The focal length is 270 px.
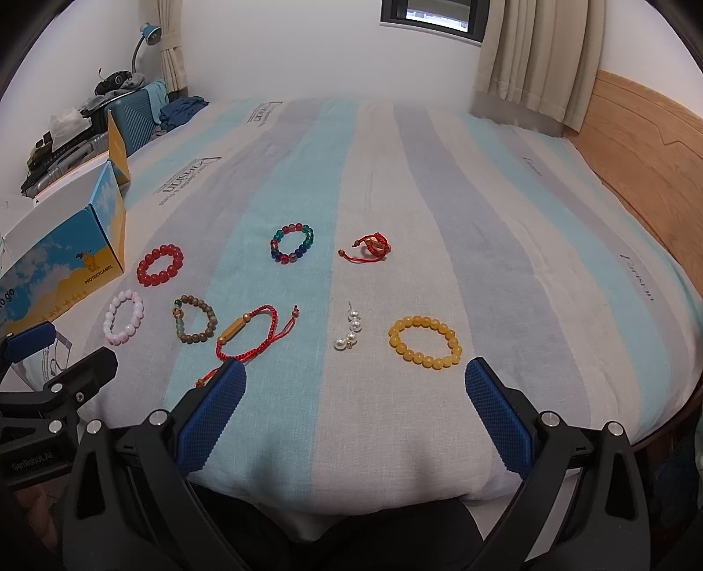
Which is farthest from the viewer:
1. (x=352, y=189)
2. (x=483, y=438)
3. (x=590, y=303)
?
(x=352, y=189)

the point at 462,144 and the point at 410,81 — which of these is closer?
the point at 462,144

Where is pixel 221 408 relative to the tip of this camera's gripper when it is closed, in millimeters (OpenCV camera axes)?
(-50, 8, -48)

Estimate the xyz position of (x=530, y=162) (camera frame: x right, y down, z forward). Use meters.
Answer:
(0.627, -0.451, 0.766)

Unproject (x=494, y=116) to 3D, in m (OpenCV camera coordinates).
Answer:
(0.668, -0.837, 1.019)

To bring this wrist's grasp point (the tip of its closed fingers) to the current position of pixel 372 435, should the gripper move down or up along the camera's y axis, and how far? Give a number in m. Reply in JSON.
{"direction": "down", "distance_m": 0.079}

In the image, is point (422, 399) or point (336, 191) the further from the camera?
point (336, 191)

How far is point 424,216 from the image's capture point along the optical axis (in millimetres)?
402

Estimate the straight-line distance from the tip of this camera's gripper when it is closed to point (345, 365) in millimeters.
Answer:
104

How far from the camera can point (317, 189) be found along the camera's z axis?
442 mm

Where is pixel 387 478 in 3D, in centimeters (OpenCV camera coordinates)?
(2.2, 14.3, 16.4)

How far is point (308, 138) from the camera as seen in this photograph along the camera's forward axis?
0.672 m

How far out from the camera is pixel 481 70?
2.582ft

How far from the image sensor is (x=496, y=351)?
0.246 meters

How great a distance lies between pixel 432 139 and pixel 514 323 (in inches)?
27.61

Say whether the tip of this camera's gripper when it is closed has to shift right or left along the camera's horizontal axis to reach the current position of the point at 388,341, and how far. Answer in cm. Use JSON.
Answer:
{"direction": "right", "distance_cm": 2.7}

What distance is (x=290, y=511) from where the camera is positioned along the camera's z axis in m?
0.152

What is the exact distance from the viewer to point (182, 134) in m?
0.754

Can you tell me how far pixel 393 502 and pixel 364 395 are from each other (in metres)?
0.094

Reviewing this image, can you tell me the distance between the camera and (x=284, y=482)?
0.509 ft

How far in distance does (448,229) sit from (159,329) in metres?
0.399

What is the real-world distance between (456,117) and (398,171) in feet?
2.386

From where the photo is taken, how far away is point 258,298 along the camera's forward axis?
26.9cm

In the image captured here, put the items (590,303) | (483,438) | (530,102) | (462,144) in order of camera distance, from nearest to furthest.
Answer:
(483,438), (590,303), (462,144), (530,102)

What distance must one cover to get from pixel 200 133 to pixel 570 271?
3.744 feet

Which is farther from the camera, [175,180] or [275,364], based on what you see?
[175,180]

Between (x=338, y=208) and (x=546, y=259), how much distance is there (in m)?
0.347
